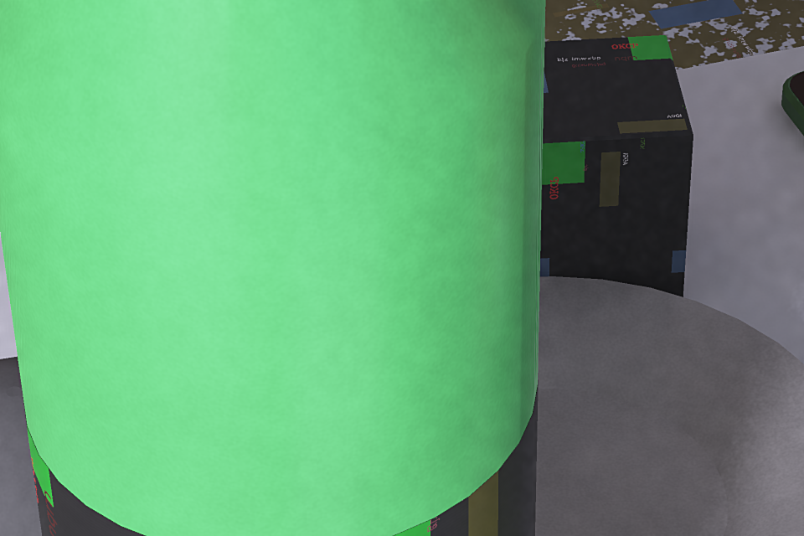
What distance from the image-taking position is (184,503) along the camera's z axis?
0.415 m

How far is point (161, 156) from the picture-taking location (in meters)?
0.372

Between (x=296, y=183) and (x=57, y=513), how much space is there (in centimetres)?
9.5

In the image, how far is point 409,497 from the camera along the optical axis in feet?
1.376

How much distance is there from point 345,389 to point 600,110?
297 mm

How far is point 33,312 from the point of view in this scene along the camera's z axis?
413 millimetres

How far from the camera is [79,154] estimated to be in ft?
1.244

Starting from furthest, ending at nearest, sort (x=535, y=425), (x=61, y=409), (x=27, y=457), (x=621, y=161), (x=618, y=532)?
1. (x=621, y=161)
2. (x=618, y=532)
3. (x=27, y=457)
4. (x=535, y=425)
5. (x=61, y=409)

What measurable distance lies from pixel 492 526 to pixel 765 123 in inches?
14.16

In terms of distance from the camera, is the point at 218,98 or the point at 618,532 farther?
the point at 618,532

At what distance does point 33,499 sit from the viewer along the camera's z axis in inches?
22.60

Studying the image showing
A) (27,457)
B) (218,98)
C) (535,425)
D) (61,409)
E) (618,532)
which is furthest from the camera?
(618,532)

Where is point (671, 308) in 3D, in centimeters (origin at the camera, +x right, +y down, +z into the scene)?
(7.0, 1.1, 68.8)

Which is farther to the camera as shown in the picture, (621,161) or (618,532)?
(621,161)

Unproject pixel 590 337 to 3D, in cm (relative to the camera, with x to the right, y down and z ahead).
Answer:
(4.9, 1.8, 68.5)

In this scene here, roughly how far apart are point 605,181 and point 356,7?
1.047 ft

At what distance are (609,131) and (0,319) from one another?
0.172 meters

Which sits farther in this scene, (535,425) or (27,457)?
(27,457)

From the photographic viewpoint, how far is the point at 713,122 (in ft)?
2.551

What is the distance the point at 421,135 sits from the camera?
1.239ft

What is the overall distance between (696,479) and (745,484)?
0.042ft

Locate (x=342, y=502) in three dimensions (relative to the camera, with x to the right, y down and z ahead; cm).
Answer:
(-0.9, 3.7, 41.4)

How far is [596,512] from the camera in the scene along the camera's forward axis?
64.3 cm
